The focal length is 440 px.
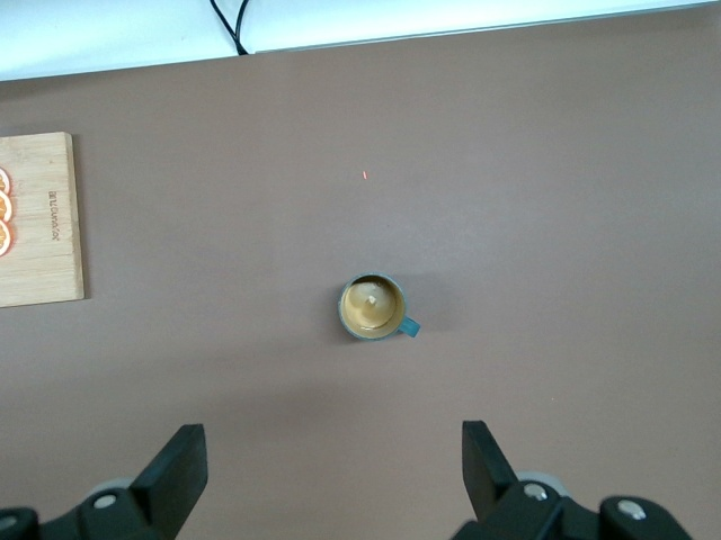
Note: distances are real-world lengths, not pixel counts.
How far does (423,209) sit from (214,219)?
0.975 ft

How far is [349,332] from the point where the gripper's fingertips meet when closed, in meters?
0.442

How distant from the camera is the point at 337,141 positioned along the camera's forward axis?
2.043 ft

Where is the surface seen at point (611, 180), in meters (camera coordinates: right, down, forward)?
(0.355, -0.131, 0.619)

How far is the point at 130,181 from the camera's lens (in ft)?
2.043

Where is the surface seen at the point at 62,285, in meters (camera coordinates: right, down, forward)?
(-0.419, 0.019, 0.602)

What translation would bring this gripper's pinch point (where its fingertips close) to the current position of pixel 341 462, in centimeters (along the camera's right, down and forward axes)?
(-1.9, 21.0, 44.9)

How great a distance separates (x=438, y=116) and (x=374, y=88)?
10.1cm

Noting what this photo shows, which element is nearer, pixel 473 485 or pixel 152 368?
pixel 473 485

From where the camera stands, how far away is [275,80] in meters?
0.625

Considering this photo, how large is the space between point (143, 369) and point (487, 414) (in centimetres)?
49.1

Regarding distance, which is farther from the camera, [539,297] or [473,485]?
[539,297]

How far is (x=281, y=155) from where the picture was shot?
0.623 metres

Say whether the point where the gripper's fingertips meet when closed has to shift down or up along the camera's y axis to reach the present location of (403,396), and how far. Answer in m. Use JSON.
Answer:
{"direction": "down", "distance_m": 0.116}

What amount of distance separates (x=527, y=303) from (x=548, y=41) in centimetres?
38.0

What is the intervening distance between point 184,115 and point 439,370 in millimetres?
518

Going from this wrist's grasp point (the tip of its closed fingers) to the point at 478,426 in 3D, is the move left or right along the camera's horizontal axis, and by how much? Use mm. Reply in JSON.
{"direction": "right", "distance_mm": 47}

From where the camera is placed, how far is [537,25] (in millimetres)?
625

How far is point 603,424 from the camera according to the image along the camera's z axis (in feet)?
2.006

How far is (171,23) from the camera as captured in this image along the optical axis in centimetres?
59.6

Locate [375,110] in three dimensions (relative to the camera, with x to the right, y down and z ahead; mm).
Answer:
(18, -231, 623)

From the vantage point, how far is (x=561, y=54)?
62.4 centimetres

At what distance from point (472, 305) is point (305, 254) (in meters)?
0.247

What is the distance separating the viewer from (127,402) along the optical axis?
615 millimetres
